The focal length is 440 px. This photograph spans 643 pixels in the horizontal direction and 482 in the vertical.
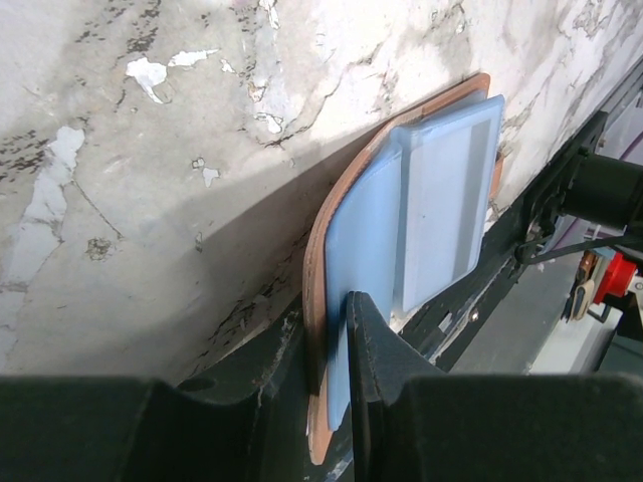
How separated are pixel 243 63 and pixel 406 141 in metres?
0.068

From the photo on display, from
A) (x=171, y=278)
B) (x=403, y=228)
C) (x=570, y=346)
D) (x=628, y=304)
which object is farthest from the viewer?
(x=570, y=346)

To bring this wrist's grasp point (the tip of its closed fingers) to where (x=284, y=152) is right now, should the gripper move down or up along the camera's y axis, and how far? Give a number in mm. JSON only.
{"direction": "up", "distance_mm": 46}

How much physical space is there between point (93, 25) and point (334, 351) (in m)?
0.108

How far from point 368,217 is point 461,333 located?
0.741 ft

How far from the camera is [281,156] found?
0.127 meters

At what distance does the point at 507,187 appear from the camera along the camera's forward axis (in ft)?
0.985

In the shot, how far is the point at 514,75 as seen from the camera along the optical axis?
0.766 ft

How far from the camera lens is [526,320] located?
1.889ft

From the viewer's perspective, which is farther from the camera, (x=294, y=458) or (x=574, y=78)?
(x=574, y=78)

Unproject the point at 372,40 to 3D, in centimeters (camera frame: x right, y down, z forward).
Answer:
(1.6, -6.4, 13.8)

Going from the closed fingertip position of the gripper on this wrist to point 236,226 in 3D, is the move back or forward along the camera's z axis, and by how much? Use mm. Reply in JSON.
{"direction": "back", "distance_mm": 24}

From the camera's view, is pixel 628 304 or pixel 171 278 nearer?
pixel 171 278

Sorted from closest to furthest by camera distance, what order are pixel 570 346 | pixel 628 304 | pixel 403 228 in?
pixel 403 228 < pixel 628 304 < pixel 570 346

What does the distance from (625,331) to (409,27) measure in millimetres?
2888

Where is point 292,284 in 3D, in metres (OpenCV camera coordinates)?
(-0.010, 0.015, 0.155)

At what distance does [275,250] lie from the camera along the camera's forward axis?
14.1 cm

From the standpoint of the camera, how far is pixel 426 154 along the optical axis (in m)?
0.160

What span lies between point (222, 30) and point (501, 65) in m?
0.170

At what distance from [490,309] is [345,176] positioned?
0.299 meters

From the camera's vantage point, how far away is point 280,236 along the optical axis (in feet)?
0.461

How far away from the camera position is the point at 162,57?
0.092 meters

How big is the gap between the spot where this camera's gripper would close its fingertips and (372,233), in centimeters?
2.8

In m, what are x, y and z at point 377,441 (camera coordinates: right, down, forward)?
(0.007, 0.024, 0.050)

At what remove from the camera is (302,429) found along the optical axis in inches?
4.37

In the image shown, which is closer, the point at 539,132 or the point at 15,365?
the point at 15,365

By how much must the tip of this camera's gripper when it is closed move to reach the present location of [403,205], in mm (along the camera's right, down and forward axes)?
(28, -34, 19)
